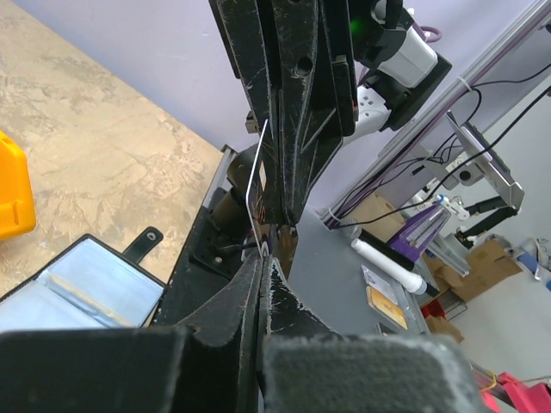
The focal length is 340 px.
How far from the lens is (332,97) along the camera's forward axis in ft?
0.656

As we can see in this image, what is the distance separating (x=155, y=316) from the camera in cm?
34.0

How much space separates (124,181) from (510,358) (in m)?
2.645

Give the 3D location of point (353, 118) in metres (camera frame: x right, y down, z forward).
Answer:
(0.046, -0.058, 0.215)

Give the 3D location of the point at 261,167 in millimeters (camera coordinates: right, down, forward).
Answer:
(-10, -22, 177)

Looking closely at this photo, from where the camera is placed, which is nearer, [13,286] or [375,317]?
[13,286]

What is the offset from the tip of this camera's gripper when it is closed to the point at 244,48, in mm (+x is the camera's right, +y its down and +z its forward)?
(-11, -108, 25)

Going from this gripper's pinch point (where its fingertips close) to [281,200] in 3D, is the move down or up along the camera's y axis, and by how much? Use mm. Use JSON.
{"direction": "up", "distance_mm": 29}

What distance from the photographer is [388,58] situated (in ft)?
1.039

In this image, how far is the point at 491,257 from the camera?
97.36 inches

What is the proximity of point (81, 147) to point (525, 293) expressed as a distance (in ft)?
9.329

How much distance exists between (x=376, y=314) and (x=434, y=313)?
2.281 m

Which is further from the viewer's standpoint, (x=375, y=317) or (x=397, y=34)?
(x=375, y=317)

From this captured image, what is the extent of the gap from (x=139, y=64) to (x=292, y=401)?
756 mm

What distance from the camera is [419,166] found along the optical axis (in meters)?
0.795

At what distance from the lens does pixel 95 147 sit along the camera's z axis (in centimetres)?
46.6

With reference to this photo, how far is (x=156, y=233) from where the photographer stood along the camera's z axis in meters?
0.421

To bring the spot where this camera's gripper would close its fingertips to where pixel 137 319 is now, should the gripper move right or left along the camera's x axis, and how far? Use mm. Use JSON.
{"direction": "left", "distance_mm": 126}

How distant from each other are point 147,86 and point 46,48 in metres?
0.174

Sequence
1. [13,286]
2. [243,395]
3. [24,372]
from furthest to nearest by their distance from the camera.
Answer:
[13,286], [243,395], [24,372]

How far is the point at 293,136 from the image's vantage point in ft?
0.568

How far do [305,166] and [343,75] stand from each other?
60 millimetres

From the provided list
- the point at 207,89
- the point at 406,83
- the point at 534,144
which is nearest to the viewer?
the point at 406,83

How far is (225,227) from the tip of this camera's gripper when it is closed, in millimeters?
347

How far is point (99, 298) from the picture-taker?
301 mm

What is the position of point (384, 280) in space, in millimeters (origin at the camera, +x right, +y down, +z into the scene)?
(245, 170, 795)

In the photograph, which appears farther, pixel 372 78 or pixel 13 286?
pixel 372 78
